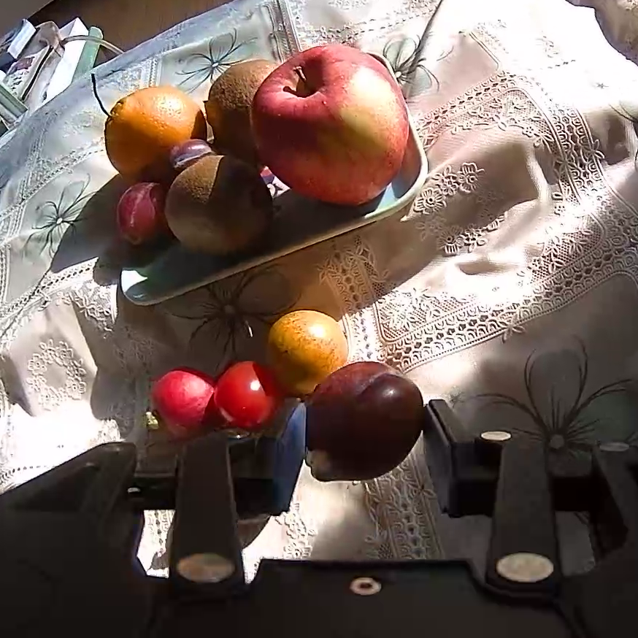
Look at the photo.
Comparing the big red apple seen at (328,117) with the tray seen at (300,223), the nearer to the camera is the big red apple.
Of the cherry tomato seen at (247,394) and the small orange fruit seen at (150,121), the one with the larger depth is the small orange fruit.
The width across the big red apple seen at (328,117) works out to 7.5 cm.
